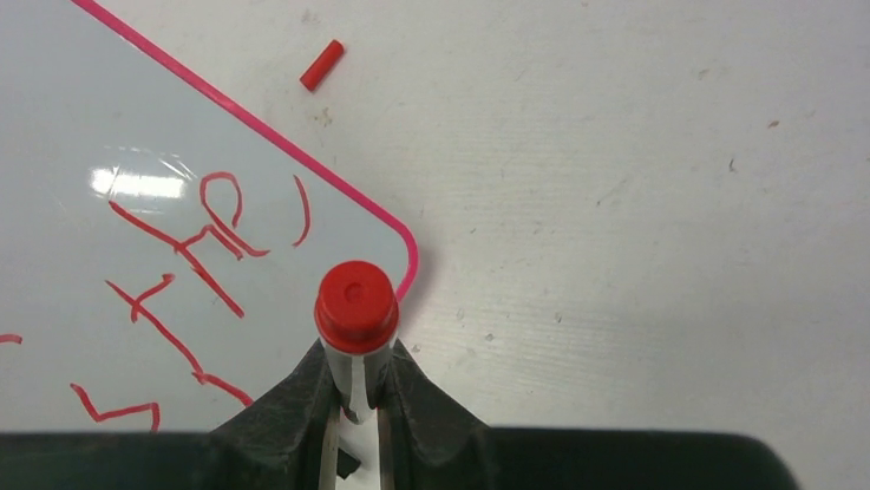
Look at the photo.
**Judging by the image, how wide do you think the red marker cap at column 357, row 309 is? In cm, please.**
1.4

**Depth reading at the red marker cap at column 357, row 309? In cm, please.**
8.3

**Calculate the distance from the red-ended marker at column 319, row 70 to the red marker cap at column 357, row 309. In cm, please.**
34.1

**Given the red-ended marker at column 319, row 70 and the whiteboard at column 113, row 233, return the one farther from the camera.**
red-ended marker

